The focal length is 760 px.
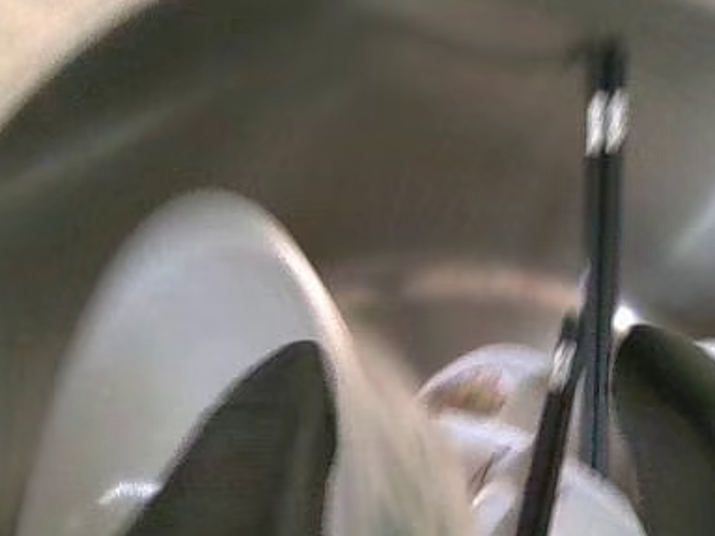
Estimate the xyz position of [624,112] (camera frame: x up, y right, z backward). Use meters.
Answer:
(0.060, 0.104, -0.292)

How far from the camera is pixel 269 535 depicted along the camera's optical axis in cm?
6.6

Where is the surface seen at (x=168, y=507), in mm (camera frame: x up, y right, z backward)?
(-21, -17, -68)

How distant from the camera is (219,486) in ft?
0.229

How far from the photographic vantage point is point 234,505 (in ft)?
0.221

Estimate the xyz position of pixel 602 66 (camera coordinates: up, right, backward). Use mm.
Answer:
(77, 94, -288)

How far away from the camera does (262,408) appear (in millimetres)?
84

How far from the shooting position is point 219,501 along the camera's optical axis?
2.68 inches

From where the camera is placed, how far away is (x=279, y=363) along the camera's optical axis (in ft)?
0.309

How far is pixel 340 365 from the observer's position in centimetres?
10.1

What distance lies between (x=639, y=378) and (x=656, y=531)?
0.059ft

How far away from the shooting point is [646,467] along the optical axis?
0.277ft

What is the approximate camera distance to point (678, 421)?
0.252ft
